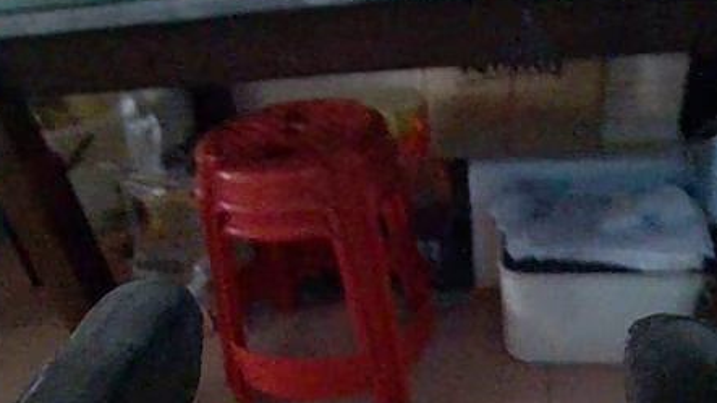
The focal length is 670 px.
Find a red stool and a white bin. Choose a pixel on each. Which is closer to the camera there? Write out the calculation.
Red stool: pixel (292, 172), depth: about 89.9 cm
White bin: pixel (562, 318), depth: about 109.5 cm
Compare the depths: 89.9 < 109.5
Closer: red stool
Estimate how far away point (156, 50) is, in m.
0.727
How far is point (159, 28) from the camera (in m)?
0.710
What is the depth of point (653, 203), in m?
1.048
